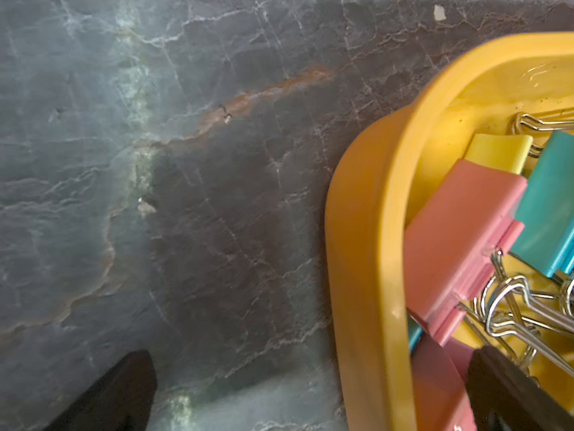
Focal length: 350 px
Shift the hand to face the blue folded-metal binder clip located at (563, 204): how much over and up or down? 99 mm right, 13 mm up
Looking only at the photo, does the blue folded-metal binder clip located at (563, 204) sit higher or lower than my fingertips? higher
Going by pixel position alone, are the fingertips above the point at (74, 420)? yes
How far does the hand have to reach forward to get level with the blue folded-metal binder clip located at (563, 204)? 54 mm
